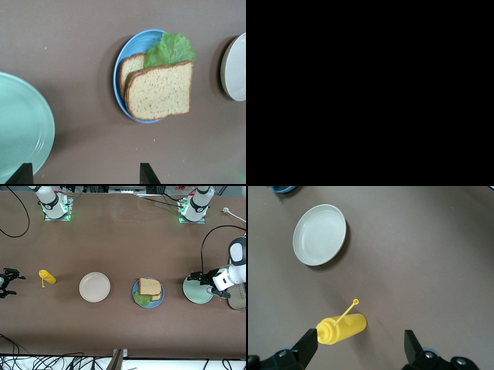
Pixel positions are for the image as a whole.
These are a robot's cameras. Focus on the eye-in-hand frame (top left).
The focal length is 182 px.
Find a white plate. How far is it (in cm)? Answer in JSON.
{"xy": [235, 75], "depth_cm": 53.7}
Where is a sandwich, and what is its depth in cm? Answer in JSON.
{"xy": [160, 91], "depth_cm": 36.4}
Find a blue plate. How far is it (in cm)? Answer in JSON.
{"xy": [137, 45], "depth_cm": 37.6}
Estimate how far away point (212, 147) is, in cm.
55.9
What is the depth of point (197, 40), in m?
0.457
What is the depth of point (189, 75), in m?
0.364
